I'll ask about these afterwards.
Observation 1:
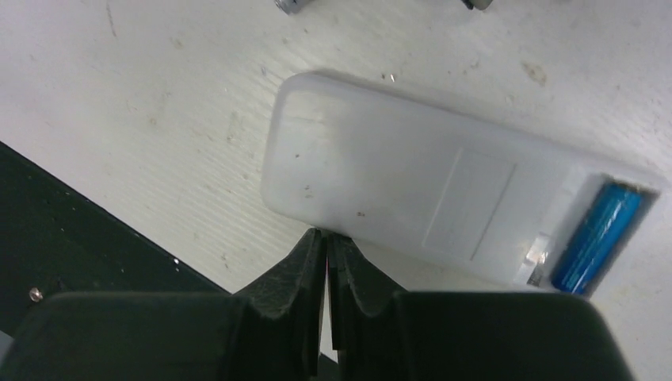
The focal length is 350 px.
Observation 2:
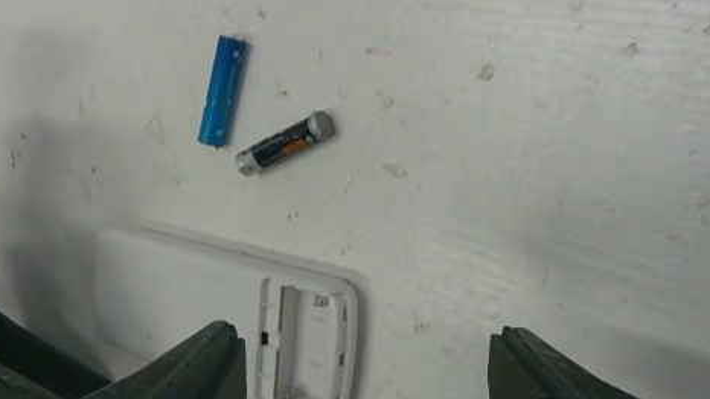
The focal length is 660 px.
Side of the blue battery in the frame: left.
